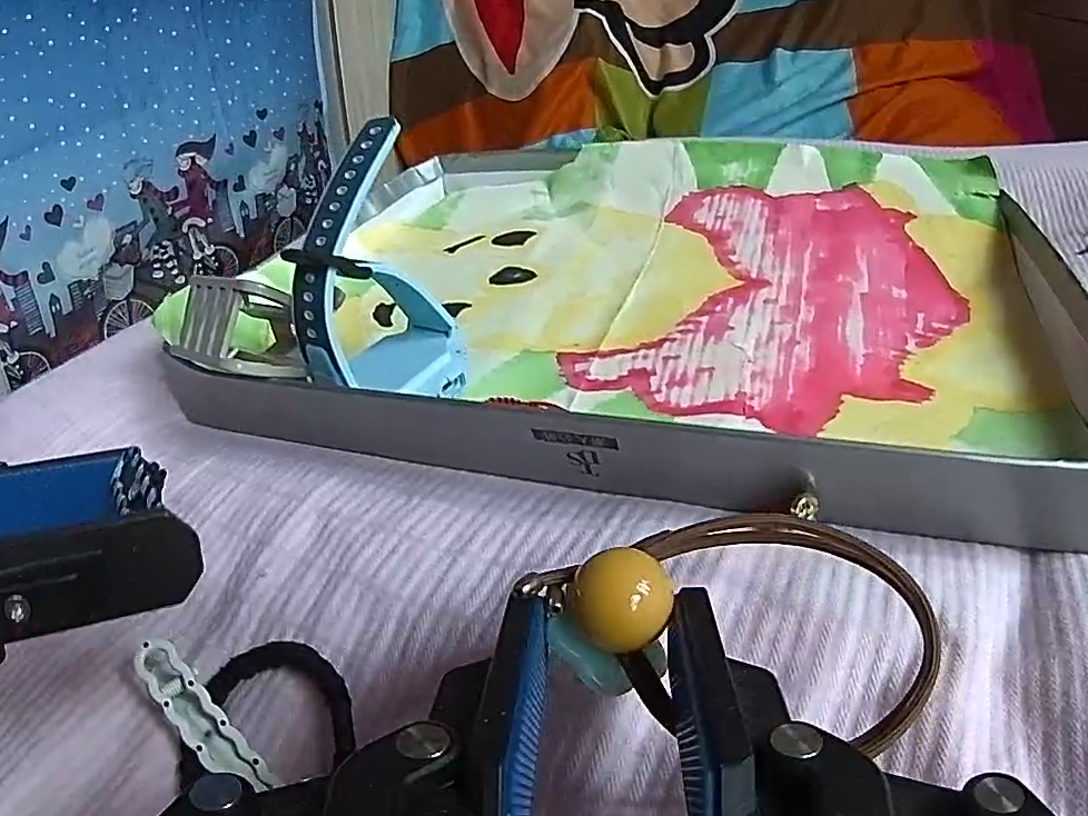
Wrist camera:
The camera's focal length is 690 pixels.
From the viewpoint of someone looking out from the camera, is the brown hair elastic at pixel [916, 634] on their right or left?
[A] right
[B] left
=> A
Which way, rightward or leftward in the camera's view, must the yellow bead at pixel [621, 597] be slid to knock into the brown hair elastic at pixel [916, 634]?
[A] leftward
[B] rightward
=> B
